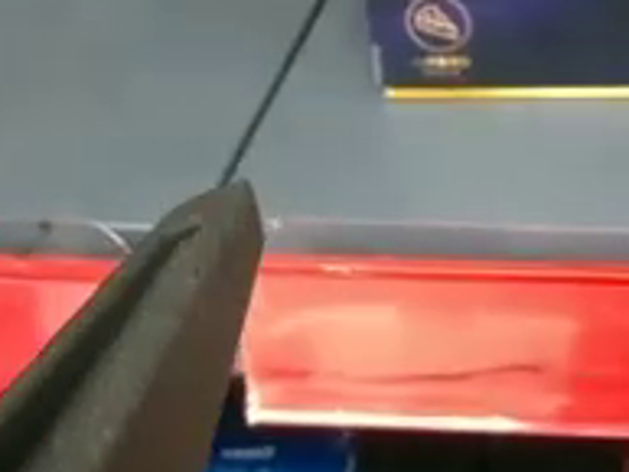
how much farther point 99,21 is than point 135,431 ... 27 cm
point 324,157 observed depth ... 28 cm
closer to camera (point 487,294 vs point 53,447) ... point 53,447
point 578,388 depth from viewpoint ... 25 cm
